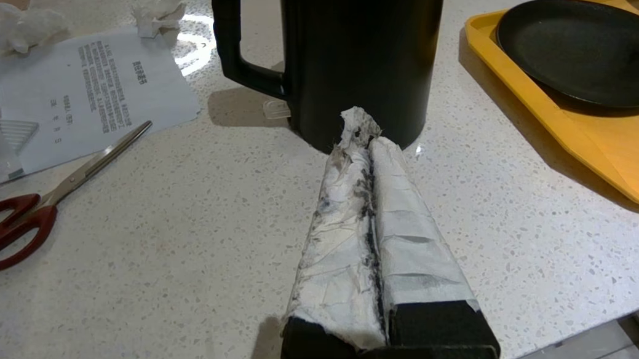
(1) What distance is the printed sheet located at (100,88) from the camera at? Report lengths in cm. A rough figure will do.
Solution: 45cm
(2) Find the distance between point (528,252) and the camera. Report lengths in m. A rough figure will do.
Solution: 0.31m
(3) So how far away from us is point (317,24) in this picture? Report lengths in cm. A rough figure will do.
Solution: 28cm
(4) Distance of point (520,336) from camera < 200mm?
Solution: no
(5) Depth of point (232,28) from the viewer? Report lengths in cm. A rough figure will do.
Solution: 30cm
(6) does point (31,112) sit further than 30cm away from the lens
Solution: yes
